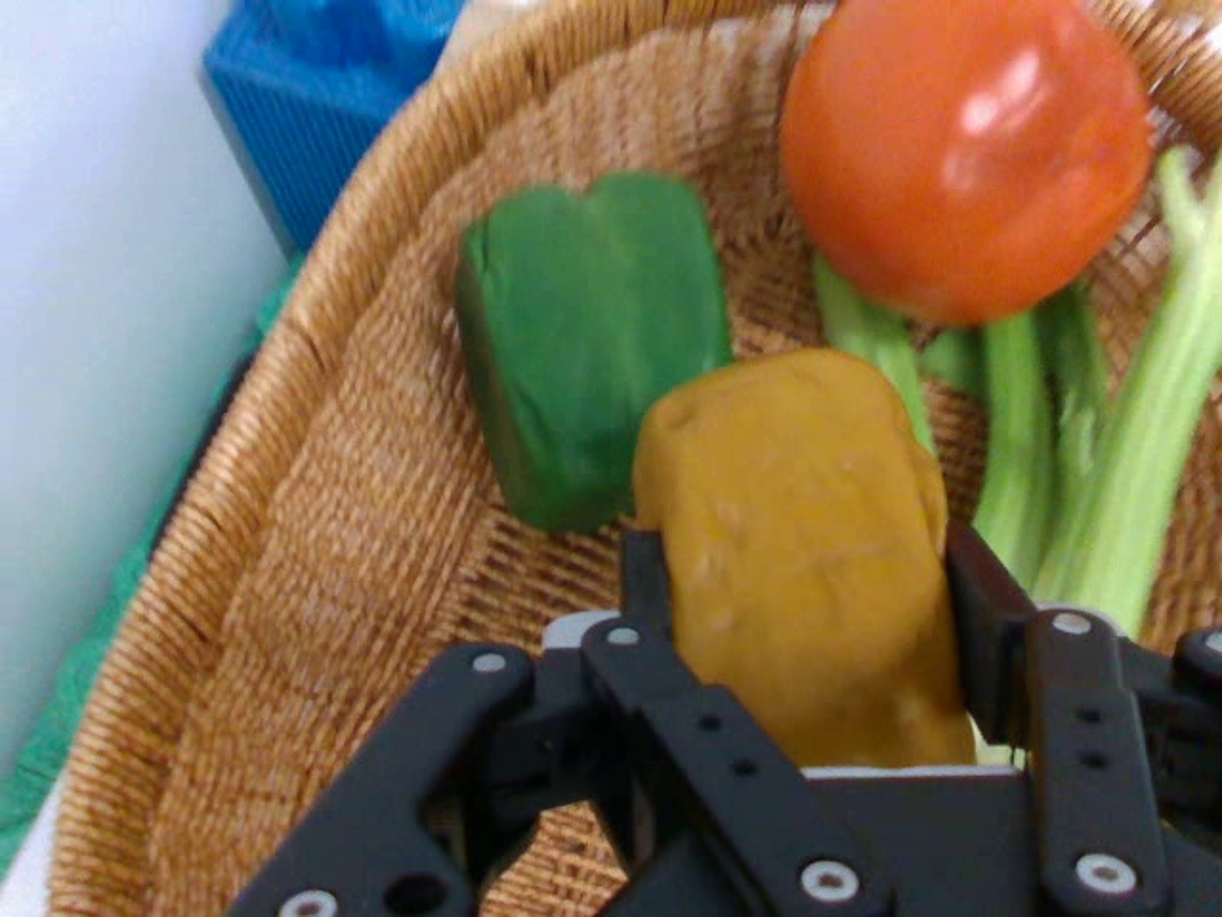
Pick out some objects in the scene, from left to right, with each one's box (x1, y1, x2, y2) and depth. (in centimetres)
green cloth: [0, 262, 300, 877], 54.9 cm
wicker basket: [52, 0, 1222, 917], 29.5 cm
blue plastic brick: [204, 0, 462, 250], 50.9 cm
green cloth: [456, 172, 731, 531], 27.0 cm
red tomato: [781, 0, 1153, 325], 26.6 cm
green celery stalk: [813, 256, 936, 455], 32.3 cm
green celery stalk: [918, 329, 987, 403], 33.3 cm
green celery stalk: [974, 311, 1056, 588], 29.4 cm
green celery stalk: [1037, 149, 1222, 638], 26.7 cm

